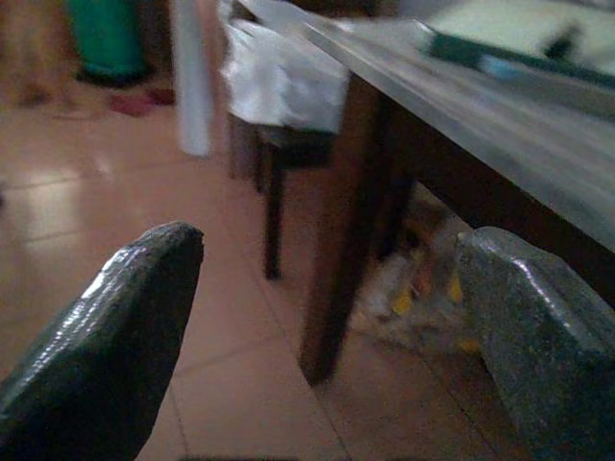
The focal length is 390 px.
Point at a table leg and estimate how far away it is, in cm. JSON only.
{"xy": [361, 162], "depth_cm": 44.8}
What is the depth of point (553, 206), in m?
0.246
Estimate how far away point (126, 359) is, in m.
0.063
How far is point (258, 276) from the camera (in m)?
1.075
